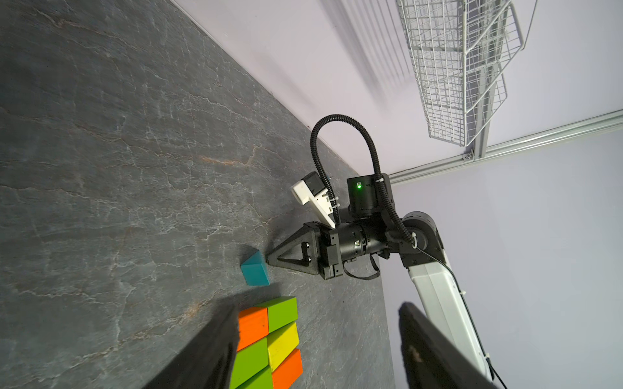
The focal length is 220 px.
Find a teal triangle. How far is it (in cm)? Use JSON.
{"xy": [255, 269], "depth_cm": 29.2}
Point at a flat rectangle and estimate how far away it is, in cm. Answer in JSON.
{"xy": [269, 340], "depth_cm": 27.4}
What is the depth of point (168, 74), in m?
0.269
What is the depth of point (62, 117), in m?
0.182
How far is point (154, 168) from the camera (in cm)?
23.3
